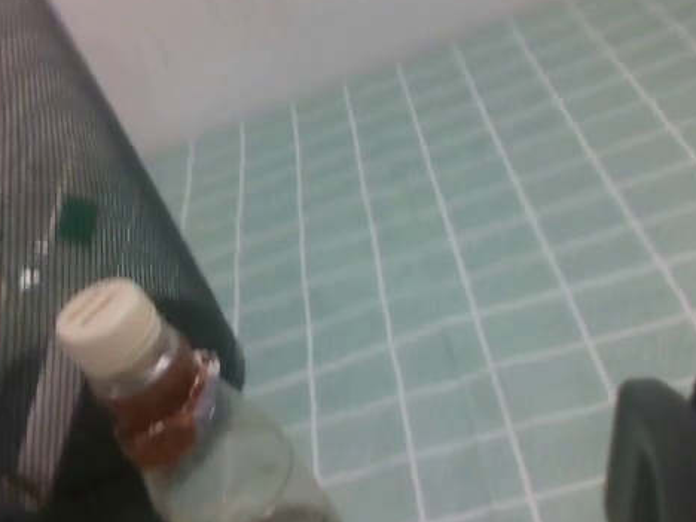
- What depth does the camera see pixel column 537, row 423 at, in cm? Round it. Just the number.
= 42
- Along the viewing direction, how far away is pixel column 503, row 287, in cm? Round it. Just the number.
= 50
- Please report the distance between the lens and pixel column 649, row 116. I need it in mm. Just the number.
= 578
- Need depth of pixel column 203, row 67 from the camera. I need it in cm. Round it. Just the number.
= 75
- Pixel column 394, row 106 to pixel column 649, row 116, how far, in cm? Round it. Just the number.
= 21
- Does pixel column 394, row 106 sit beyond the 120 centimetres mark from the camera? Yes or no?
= No.
